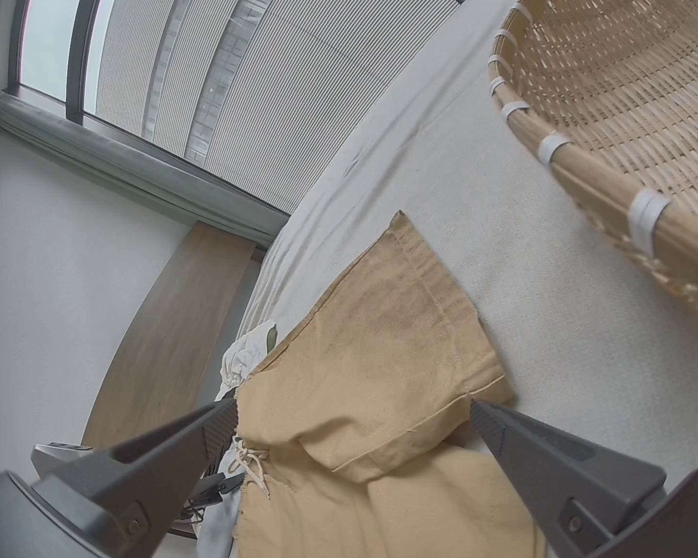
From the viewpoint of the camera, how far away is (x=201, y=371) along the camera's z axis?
95.2cm

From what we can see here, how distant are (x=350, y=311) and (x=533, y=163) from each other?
0.753 ft

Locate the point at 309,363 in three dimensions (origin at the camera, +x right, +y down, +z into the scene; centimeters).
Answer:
(-5.1, 11.1, 31.7)

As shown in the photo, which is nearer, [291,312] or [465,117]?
[465,117]

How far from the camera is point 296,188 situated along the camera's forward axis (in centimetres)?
130.2

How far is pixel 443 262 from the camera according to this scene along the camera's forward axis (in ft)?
0.634

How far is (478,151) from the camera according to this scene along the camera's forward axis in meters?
0.205

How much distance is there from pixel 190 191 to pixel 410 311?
1.395 metres

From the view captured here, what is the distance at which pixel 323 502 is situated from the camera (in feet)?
0.599

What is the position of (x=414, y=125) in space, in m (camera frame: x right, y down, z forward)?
(0.106, -0.251, 0.364)

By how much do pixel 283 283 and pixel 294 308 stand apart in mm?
188

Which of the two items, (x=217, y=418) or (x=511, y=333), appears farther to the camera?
(x=511, y=333)

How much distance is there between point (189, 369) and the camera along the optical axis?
3.050 ft

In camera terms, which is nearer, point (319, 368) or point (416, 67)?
point (319, 368)

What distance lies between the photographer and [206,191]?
1.185 meters

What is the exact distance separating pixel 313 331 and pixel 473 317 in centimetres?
26.6

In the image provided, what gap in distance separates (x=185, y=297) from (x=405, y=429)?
1.264 m

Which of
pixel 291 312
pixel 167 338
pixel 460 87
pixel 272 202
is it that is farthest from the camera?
pixel 272 202

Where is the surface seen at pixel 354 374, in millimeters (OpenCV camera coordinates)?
(5, 86, 218)

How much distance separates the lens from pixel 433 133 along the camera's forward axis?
29.7 cm

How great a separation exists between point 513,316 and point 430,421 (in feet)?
0.238

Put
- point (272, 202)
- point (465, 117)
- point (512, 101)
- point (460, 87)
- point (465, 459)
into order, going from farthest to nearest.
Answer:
point (272, 202), point (460, 87), point (465, 117), point (465, 459), point (512, 101)

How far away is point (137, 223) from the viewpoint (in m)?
1.170
